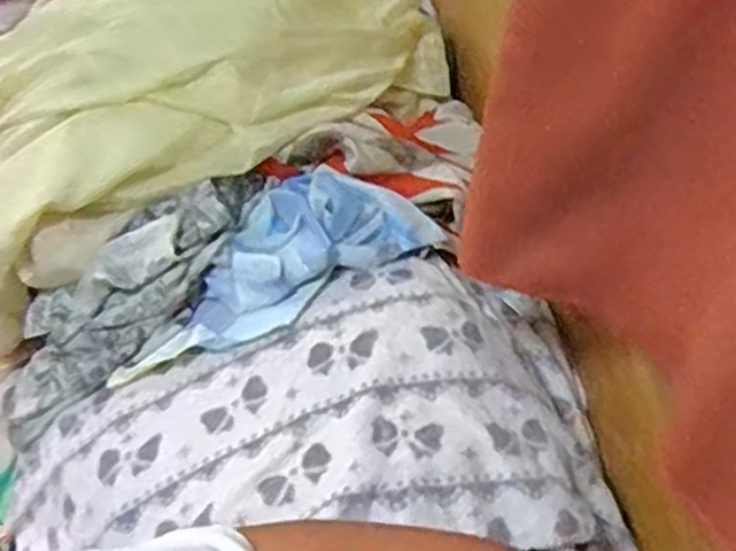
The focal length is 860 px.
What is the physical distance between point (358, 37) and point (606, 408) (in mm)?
534

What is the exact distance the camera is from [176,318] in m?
0.931

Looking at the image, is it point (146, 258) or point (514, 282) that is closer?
point (514, 282)

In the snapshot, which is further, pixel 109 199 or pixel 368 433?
pixel 109 199

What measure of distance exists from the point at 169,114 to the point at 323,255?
0.818 feet

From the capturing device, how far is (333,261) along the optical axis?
91.7 centimetres

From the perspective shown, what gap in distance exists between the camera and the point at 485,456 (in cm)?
79.6

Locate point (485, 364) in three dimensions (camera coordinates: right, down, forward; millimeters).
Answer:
(114, 84, 840)

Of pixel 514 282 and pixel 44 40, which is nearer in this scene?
pixel 514 282

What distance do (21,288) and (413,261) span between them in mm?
434

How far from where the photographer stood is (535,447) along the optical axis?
2.666 feet

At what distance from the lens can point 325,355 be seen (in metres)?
0.854

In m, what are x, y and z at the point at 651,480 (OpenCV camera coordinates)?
(0.305, 0.217, 0.938)

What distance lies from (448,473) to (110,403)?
1.191ft

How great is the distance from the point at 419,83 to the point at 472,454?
1.774 ft

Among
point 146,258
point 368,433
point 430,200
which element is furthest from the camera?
point 430,200

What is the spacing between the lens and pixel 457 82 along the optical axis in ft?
4.038

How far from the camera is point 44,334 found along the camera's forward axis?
0.972m

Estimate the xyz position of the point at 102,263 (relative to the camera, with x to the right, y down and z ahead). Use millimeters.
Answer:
(-272, -15, 908)

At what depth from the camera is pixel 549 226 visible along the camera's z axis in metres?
0.751

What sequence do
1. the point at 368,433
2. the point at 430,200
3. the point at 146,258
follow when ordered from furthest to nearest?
the point at 430,200, the point at 146,258, the point at 368,433

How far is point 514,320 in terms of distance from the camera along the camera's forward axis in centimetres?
98.8

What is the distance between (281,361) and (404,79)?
447 millimetres
